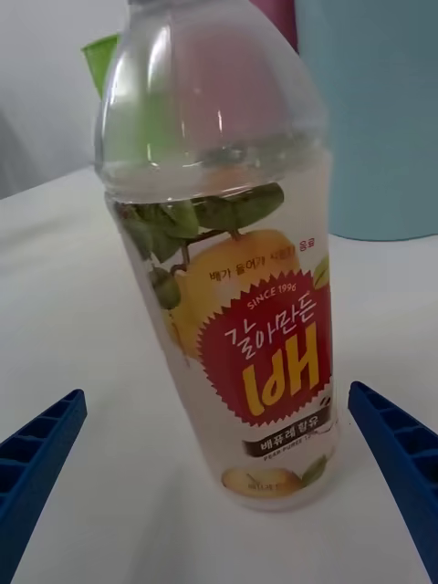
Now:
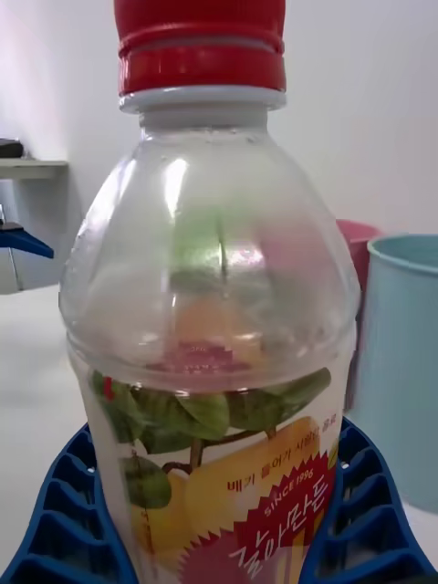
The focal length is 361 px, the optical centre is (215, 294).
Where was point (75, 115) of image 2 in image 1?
out of view
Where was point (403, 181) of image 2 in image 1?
out of view
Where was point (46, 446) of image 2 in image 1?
[16, 296]
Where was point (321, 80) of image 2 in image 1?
out of view
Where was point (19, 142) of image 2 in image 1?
out of view
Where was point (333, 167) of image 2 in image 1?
out of view
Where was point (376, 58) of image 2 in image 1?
out of view
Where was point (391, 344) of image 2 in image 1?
[327, 64]
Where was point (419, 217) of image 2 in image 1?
out of view
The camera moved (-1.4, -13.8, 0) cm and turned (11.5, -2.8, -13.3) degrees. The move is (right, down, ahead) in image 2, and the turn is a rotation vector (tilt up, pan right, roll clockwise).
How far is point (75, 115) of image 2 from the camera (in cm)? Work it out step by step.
Match in image 1: out of view, so can't triangulate
Estimated depth ~ 126.0 cm
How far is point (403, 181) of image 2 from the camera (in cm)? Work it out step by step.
Match in image 1: out of view, so can't triangulate
Estimated depth ~ 46.4 cm
